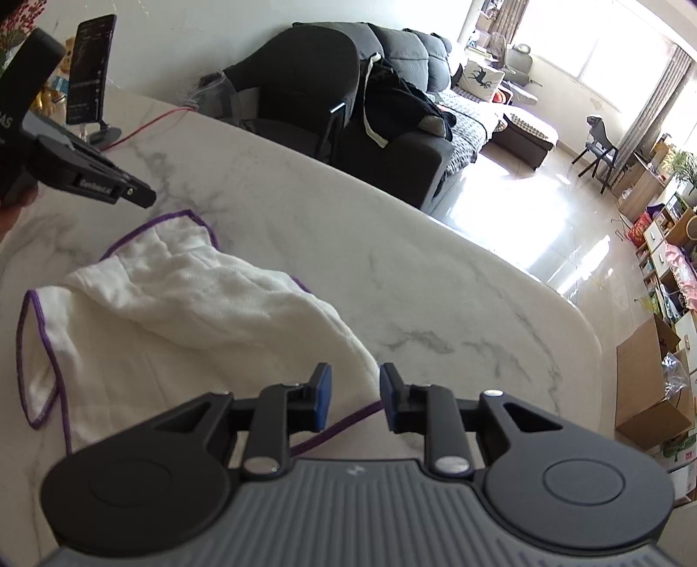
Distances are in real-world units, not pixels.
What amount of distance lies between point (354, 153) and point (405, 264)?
83.5 centimetres

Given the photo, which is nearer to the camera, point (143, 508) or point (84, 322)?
point (143, 508)

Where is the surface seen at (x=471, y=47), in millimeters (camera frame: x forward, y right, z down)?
(2828, 1320, -2854)

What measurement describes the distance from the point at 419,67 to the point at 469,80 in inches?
28.96

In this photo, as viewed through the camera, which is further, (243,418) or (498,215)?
(498,215)

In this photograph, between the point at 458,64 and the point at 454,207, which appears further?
the point at 458,64

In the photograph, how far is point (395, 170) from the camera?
1.046 m

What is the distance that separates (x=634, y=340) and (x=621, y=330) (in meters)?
0.178

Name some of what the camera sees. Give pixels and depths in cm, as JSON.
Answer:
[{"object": "towel", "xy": [174, 314], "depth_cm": 20.2}, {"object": "round stand", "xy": [105, 136], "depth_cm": 39.3}]

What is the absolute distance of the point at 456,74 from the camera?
2387 mm

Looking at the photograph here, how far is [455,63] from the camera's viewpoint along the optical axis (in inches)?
92.73

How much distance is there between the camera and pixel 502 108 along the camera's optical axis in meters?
2.401

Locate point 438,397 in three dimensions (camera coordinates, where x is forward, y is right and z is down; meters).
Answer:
(0.088, 0.023, 0.030)

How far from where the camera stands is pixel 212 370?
0.698ft

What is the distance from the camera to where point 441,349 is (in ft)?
0.868

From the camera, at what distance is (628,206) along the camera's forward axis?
2.484m

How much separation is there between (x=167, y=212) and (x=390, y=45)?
194.5cm

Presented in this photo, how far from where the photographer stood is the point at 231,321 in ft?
0.676
